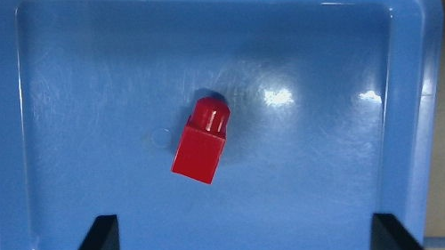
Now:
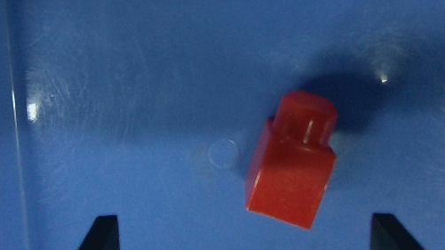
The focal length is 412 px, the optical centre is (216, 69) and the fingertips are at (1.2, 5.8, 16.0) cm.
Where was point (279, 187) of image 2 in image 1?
[191, 157]
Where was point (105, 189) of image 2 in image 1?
[82, 162]
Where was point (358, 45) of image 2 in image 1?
[247, 69]
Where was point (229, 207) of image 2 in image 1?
[164, 173]
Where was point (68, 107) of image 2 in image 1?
[58, 105]
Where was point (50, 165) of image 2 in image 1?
[44, 144]
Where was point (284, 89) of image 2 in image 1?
[200, 95]
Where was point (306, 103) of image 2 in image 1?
[211, 104]
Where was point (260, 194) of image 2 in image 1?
[179, 161]
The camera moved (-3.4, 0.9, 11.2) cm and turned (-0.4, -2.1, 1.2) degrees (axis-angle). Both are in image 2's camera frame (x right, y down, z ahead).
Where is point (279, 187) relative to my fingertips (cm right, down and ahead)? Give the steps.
Match in image 1: (191, 157)
Lens distortion: small
Corrected for the turn = (191, 157) rotated by (0.4, 2.1, -1.2) degrees = (208, 154)
Disparity in x = 208 − 279 = -71 px
Pixels from centre = 208 − 216 = -8 px
Depth = (focal length × move right − pixels from centre × move ahead) / disparity = (412 × (-3.4) − (-8) × 11.2) / (-71) = (-1400.8 − (-89.6)) / (-71) = -1311.2 / (-71) = 18.5 cm
Right of the camera = (x − centre x) × depth / focal length = (279 − 216) × 18.5 / 412 = 2.8 cm
Down from the camera = (y − centre y) × depth / focal length = (187 − 69) × 18.5 / 412 = 5.3 cm
From the fingertips = (right, down, depth) − fingertips = (2.8, 5.3, 18.5) − (1.2, 5.8, 16.0) = (1.6, -0.5, 2.5) cm
Between the fingers? no
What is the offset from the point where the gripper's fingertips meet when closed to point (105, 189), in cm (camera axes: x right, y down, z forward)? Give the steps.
Match in image 1: (82, 162)
Lens distortion: small
Corrected for the turn = (82, 162) rotated by (0.4, 2.1, -1.2) degrees = (101, 161)
Disparity in y = 161 − 189 = -28 px
Pixels from centre = 161 − 69 = 92 px
Depth = (focal length × move down − pixels from centre × move ahead) / disparity = (412 × 0.9 − 92 × 11.2) / (-28) = (370.8 − 1030.4) / (-28) = -659.6 / (-28) = 23.6 cm
Right of the camera = (x − centre x) × depth / focal length = (105 − 216) × 23.6 / 412 = -6.4 cm
Down from the camera = (y − centre y) × depth / focal length = (189 − 69) × 23.6 / 412 = 6.9 cm
From the fingertips = (right, down, depth) − fingertips = (-6.4, 6.9, 23.6) − (1.2, 5.8, 16.0) = (-7.6, 1.1, 7.6) cm
Between the fingers? no
